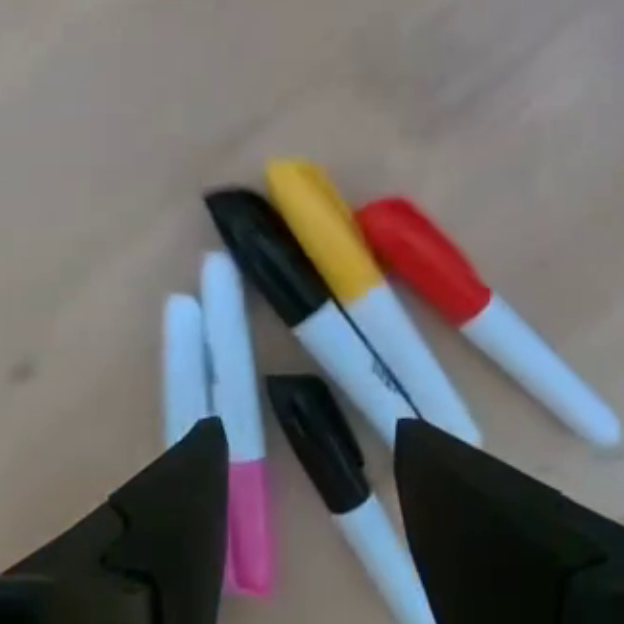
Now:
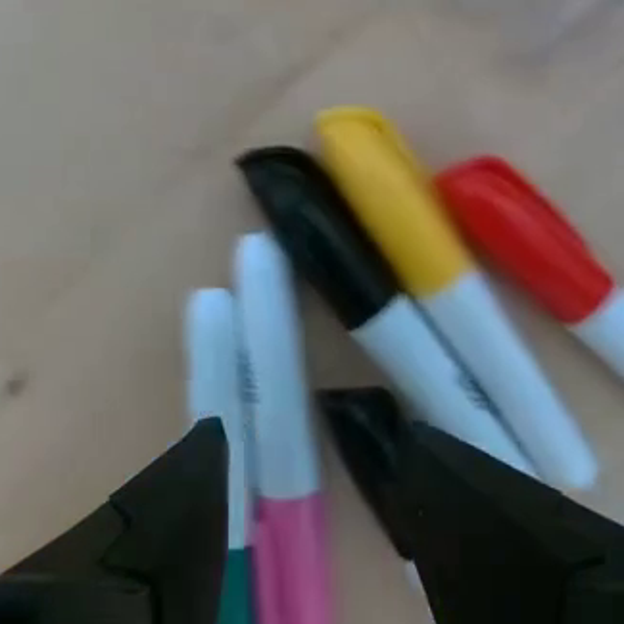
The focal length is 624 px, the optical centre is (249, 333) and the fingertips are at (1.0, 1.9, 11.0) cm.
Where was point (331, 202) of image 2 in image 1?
[276, 230]
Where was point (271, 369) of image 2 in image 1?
[228, 359]
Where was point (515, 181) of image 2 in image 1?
[417, 216]
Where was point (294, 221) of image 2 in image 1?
[247, 245]
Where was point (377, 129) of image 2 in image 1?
[311, 178]
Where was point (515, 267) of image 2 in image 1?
[416, 282]
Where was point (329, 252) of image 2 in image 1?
[275, 268]
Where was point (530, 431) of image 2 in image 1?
[430, 409]
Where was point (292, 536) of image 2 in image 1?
[243, 495]
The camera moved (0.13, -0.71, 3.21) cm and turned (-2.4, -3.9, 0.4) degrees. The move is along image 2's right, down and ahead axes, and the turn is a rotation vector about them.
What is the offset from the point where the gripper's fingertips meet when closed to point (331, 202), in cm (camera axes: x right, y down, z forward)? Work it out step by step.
Same point in image 1: (276, 230)
Lens distortion: small
With the camera's turn undone = (276, 230) rotated by (2.4, 3.9, -0.4) degrees = (318, 202)
Disparity in x = 318 − 331 = -13 px
Pixels from centre = 318 − 249 = 69 px
Depth = (focal length × move right − pixels from centre × move ahead) ÷ disparity = (624 × 0.13 − 69 × 3.21) ÷ (-13) = (81.12 − 221.49) ÷ (-13) = -140.37 ÷ (-13) = 10.8 cm
Right of the camera = (x − centre x) × depth ÷ focal length = (331 − 249) × 10.8 ÷ 624 = 1.4 cm
Down from the camera = (y − centre y) × depth ÷ focal length = (202 − 333) × 10.8 ÷ 624 = -2.3 cm
Offset = (right, down, depth) − fingertips = (1.4, -2.3, 10.8) − (1.0, 1.9, 11.0) = (0.4, -4.2, -0.2) cm
If I closed now, would that point be between the fingertips? no
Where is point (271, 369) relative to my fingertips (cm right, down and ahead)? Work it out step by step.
Same point in image 1: (228, 359)
Lens distortion: small
With the camera's turn undone = (228, 359) rotated by (2.4, 3.9, -0.4) degrees = (271, 333)
Disparity in y = 333 − 369 = -36 px
Pixels from centre = 333 − 333 = 0 px
Depth = (focal length × move down − pixels from centre × move ahead) ÷ disparity = (624 × (-0.71) − 0 × 3.21) ÷ (-36) = (-443.04 − 0) ÷ (-36) = -443.04 ÷ (-36) = 12.3 cm
Right of the camera = (x − centre x) × depth ÷ focal length = (271 − 249) × 12.3 ÷ 624 = 0.4 cm
Down from the camera = (y − centre y) × depth ÷ focal length = (369 − 333) × 12.3 ÷ 624 = 0.7 cm
Offset = (right, down, depth) − fingertips = (0.4, 0.7, 12.3) − (1.0, 1.9, 11.0) = (-0.6, -1.2, 1.3) cm
If I closed now, would that point be between the fingertips? no
